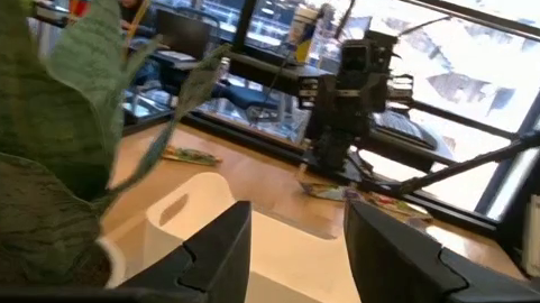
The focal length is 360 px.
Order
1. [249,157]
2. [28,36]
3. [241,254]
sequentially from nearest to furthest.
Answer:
1. [241,254]
2. [28,36]
3. [249,157]

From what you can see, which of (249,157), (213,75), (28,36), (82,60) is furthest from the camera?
(249,157)

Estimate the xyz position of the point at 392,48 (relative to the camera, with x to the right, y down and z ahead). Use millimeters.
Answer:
(210, -177, 633)

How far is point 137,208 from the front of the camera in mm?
439

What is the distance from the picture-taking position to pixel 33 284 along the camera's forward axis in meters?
0.191

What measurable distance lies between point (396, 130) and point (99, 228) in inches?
39.28

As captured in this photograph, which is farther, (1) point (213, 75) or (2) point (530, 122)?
(2) point (530, 122)

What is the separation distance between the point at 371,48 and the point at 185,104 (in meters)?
0.486

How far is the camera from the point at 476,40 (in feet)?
9.680

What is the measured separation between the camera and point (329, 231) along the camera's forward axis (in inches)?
21.40

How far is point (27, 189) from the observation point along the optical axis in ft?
0.471

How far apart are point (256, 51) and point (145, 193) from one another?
0.817 metres

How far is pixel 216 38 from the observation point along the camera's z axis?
2.322m

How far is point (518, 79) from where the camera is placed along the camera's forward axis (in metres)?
3.008

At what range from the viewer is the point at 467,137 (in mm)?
3247

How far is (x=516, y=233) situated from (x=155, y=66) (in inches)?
81.61

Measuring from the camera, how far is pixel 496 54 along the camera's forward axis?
2.967m

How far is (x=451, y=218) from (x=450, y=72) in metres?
2.723

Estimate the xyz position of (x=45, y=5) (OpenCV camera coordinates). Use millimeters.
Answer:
(-1367, -892, 2136)

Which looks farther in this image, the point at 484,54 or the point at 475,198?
the point at 484,54

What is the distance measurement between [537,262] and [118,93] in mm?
724

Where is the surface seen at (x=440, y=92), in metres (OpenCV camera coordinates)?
(1.452, -0.504, 3.145)

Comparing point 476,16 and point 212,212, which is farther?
point 476,16
